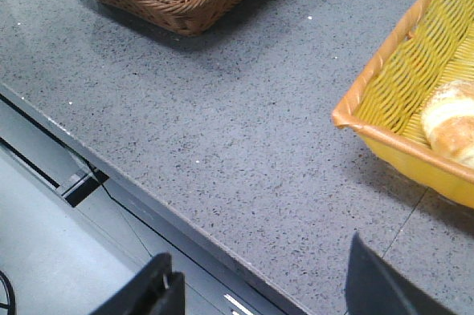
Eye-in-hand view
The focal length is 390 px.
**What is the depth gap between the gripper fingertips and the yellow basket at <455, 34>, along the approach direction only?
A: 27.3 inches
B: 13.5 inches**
B

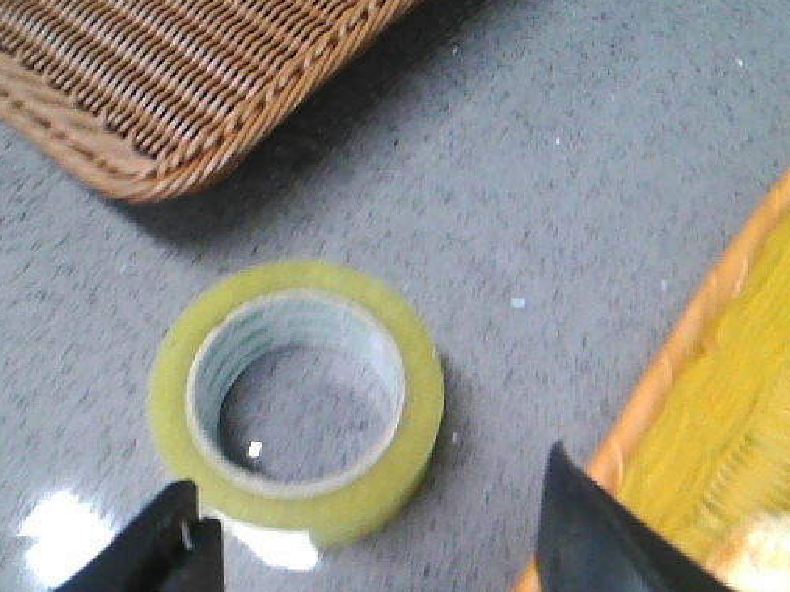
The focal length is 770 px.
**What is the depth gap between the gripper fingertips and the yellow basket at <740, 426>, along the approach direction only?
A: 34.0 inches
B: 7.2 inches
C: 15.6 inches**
B

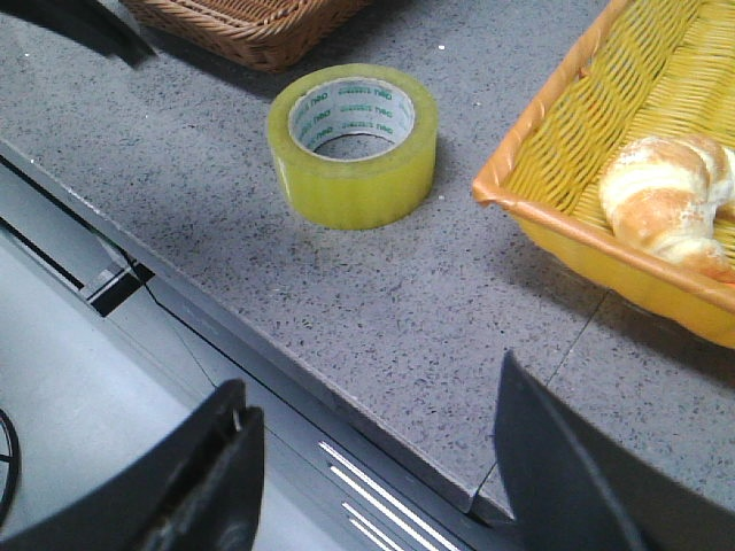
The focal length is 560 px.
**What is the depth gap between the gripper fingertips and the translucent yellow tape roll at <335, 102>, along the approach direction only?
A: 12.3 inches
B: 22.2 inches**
A

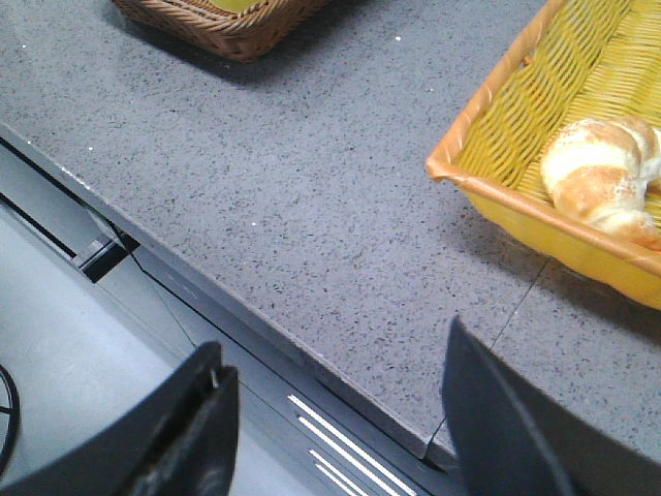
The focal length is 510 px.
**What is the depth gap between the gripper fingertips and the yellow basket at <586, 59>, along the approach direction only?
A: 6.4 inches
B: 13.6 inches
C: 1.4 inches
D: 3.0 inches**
B

